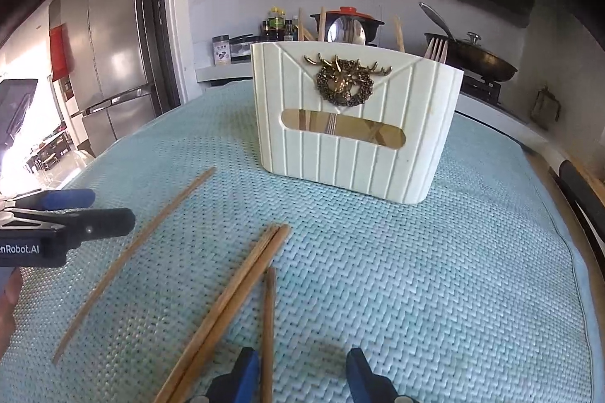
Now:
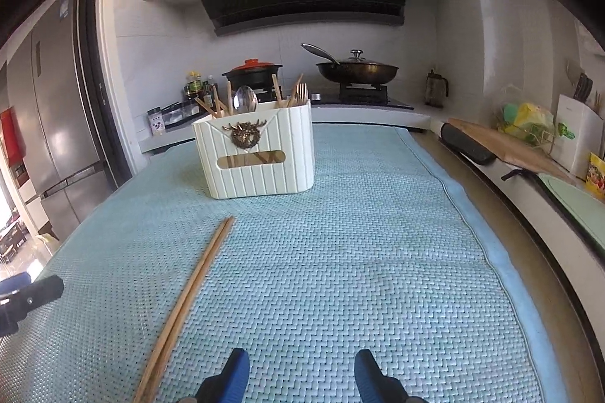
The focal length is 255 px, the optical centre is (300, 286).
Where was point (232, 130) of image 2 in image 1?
[322, 68]
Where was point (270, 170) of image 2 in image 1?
[370, 155]
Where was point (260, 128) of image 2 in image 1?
[376, 79]
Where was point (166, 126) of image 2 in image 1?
[232, 58]
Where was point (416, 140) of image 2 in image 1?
[531, 165]
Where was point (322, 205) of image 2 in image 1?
[441, 249]
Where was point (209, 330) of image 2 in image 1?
out of view
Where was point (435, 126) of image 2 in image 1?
[549, 154]
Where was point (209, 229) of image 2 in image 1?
[241, 236]
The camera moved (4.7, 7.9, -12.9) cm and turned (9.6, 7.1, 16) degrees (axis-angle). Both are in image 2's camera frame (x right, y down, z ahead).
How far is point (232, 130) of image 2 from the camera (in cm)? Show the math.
Same point in image 1: (322, 68)
Lens distortion: too large to triangulate
Depth by eye: about 27.3 cm
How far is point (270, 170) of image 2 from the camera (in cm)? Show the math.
Same point in image 1: (370, 155)
Lens distortion: too large to triangulate
Depth by eye: about 31.7 cm
